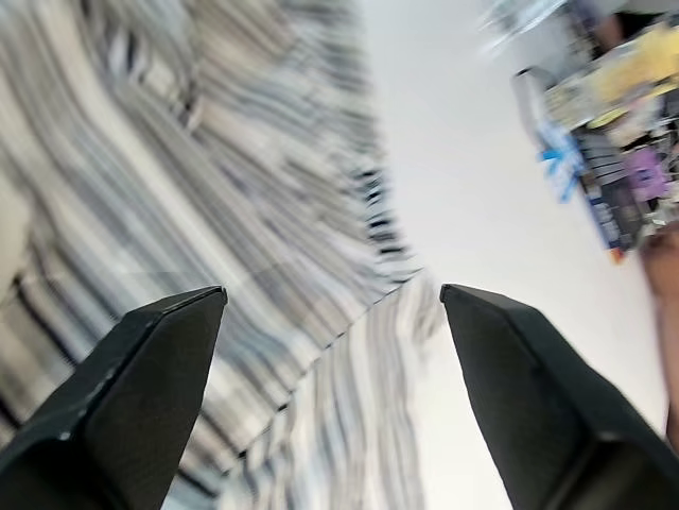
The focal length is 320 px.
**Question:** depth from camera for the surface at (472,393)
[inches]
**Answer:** The camera is 3.3 inches from the surface at (472,393).

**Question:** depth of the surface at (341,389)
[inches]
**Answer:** I'd estimate 6.8 inches.

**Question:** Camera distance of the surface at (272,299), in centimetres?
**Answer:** Roughly 16.4 centimetres from the viewpoint.

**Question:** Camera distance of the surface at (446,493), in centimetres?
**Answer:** Roughly 19.1 centimetres from the viewpoint.

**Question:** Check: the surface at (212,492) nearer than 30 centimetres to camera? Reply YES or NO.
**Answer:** YES

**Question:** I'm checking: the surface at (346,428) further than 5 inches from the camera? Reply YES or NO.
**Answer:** YES

